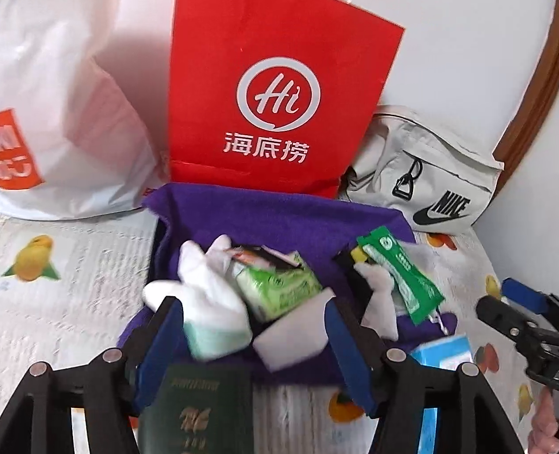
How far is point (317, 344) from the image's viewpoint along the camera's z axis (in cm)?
18.1

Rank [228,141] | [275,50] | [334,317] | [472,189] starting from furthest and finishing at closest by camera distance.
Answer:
[472,189] → [228,141] → [275,50] → [334,317]

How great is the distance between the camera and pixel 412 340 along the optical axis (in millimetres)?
245

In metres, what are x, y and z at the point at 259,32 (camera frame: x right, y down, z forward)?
(-0.014, -0.176, 0.200)

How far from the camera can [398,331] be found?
9.84 inches

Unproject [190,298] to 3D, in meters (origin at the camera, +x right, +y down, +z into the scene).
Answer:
(-0.067, 0.054, 0.193)

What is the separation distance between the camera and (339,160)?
322 mm

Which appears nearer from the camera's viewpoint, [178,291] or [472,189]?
[178,291]

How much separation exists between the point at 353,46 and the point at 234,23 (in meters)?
0.115

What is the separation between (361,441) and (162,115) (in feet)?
1.521

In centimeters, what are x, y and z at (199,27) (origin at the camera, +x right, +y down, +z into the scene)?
(-6.7, -18.1, 18.9)

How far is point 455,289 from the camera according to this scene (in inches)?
14.56

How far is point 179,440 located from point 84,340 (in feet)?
0.453

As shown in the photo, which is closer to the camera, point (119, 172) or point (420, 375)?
point (420, 375)

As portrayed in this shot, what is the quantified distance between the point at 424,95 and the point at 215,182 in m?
0.392

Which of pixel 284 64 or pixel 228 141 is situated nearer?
pixel 284 64

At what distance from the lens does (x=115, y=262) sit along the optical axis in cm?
24.9

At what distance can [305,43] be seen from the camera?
21.3 cm

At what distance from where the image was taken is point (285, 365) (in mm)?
192

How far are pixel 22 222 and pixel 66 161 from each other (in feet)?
0.520

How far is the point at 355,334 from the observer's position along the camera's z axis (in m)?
0.087

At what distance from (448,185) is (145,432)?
0.463 m

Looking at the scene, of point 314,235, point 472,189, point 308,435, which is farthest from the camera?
point 472,189
